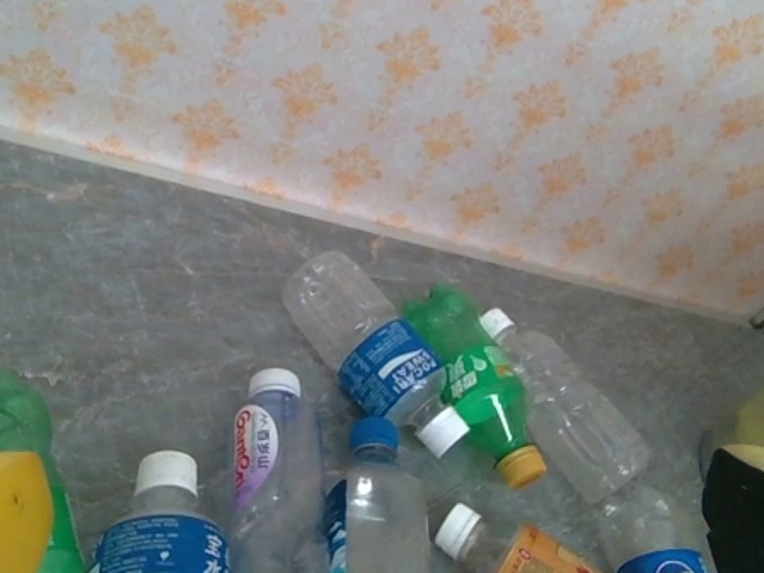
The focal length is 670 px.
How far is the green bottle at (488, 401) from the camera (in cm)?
48.7
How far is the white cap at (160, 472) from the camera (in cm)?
34.1
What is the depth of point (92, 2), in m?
0.512
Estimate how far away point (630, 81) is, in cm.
63.2
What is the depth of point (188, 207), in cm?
56.4
